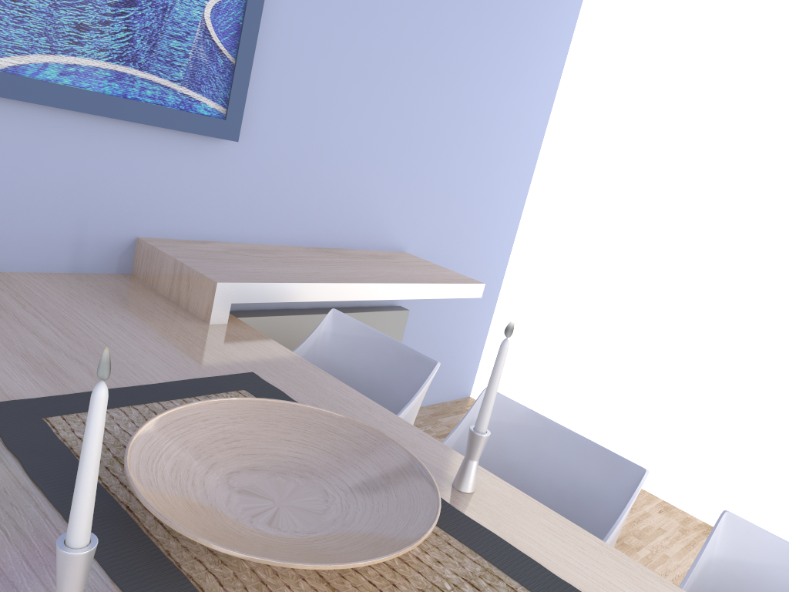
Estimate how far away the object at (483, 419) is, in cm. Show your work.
Opposite edges: (510, 322), (462, 492)
True span ≈ 33.4 cm
Span in pixels = √((510 − 462)² + (492 − 322)²) = 177 px
Focal length ≈ 680 px
Depth = focal length × true span / span in pixels = 680 × 33.4 / 177 = 128.3 cm
